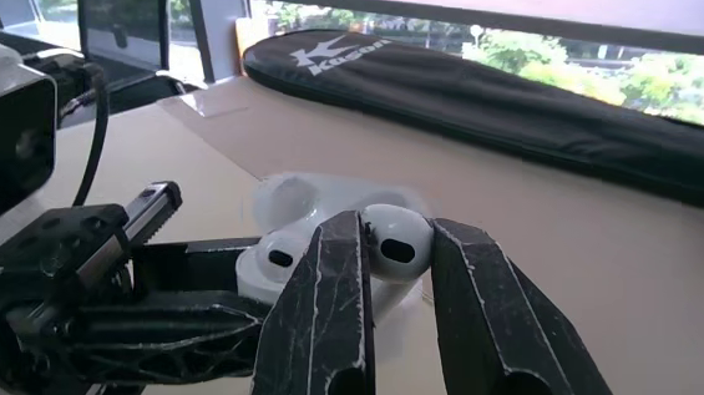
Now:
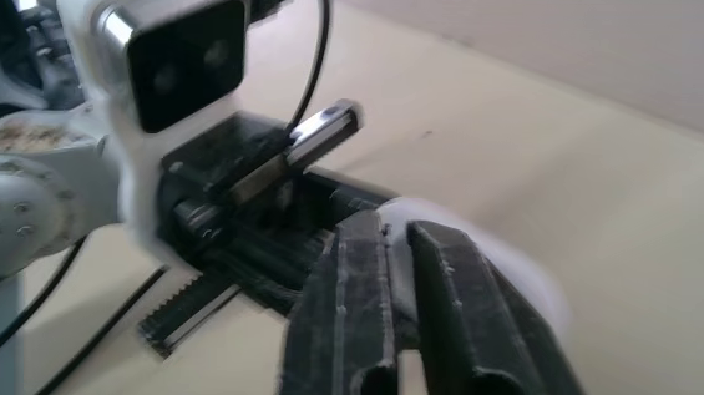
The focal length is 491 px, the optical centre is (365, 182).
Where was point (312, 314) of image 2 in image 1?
on the gripper
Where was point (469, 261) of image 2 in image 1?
on the gripper
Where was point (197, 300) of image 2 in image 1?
moved
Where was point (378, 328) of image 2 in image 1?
on the gripper
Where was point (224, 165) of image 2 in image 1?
moved
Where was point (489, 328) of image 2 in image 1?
on the gripper
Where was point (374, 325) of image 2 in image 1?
on the gripper
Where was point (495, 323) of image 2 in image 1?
on the gripper
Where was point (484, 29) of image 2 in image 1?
hidden
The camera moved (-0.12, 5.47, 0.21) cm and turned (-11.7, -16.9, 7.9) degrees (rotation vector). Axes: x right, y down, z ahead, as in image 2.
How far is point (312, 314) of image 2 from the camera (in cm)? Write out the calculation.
Match in image 1: it moves with the camera, so can't triangulate
Depth ≈ 6.6 cm
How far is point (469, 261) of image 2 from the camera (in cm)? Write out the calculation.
Match in image 1: it moves with the camera, so can't triangulate
Depth ≈ 7.7 cm
